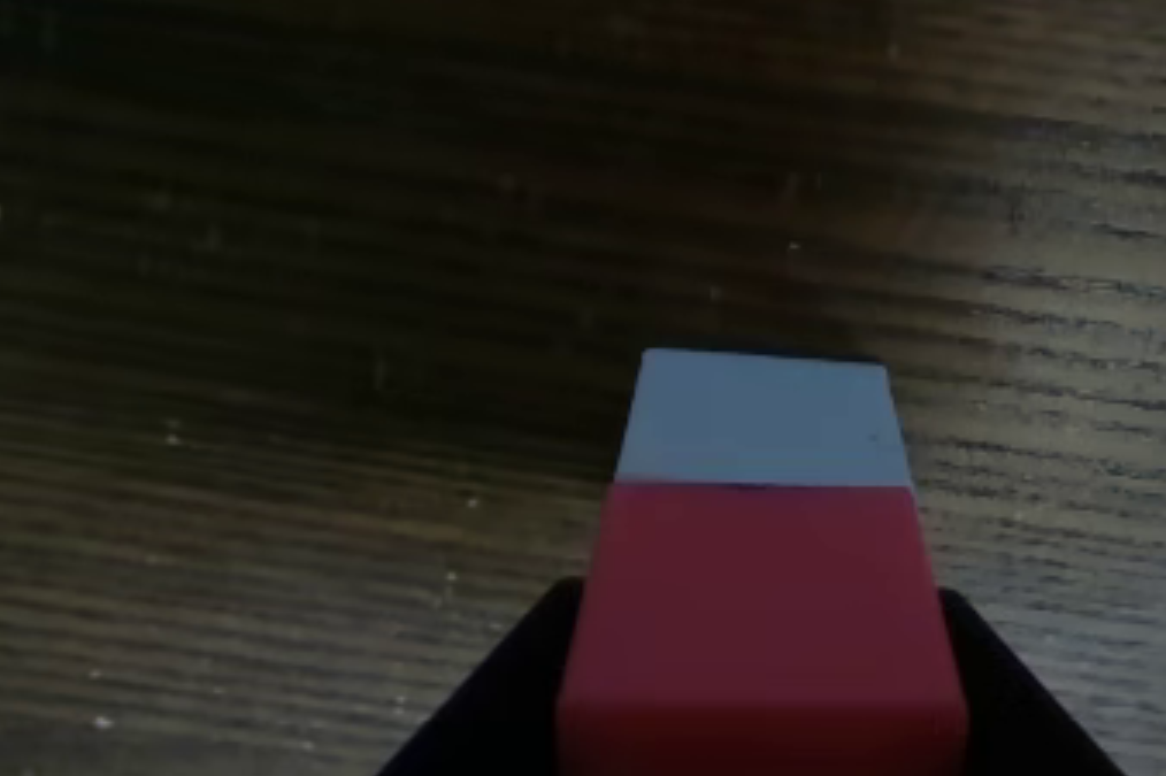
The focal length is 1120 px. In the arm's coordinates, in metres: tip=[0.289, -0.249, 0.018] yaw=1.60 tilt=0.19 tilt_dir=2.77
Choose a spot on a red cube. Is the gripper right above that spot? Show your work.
Red cube: at (760, 619)
Where the gripper would land: (741, 488)
Gap right in the image ≈ 0.001 m
Gap up in the image ≈ 0.014 m (as if seen from straight overhead; perspective puts the point's pixel below the landing spot)
Image right, in the arm's axes = (cos(yaw), sin(yaw)) = (cos(1.60), sin(1.60)) = (-0.029, 1.000)
Image up, in the arm's axes = (-sin(yaw), cos(yaw)) = (-1.000, -0.029)
Move = gap right · image right + gap up · image up = 0.001 · (-0.029, 1.000) + 0.014 · (-1.000, -0.029) = (-0.014, 0.001) m
Target = tip + move = (0.289, -0.249) + (-0.014, 0.001) = (0.275, -0.248) m
Length of the move = √((-0.014)² + 0.001²) = 0.014 m
Lined up (within 0.02 m)? 0.014 < 0.02, so yes
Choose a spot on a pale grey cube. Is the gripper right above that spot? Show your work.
Pale grey cube: at (767, 422)
Where the gripper would land: (741, 488)
Gap right in the image ≈ 0.002 m
Gap up in the image ≈ 0.016 m
Image right, in the arm's axes = (cos(yaw), sin(yaw)) = (cos(1.60), sin(1.60)) = (-0.029, 1.000)
Image up, in the arm's axes = (-sin(yaw), cos(yaw)) = (-1.000, -0.029)
Move = gap right · image right + gap up · image up = 0.002 · (-0.029, 1.000) + 0.016 · (-1.000, -0.029) = (-0.016, 0.002) m
Target = tip + move = (0.289, -0.249) + (-0.016, 0.002) = (0.273, -0.247) m
Length of the move = √((-0.016)² + 0.002²) = 0.016 m
Lined up (within 0.02 m)? 0.016 < 0.02, so yes
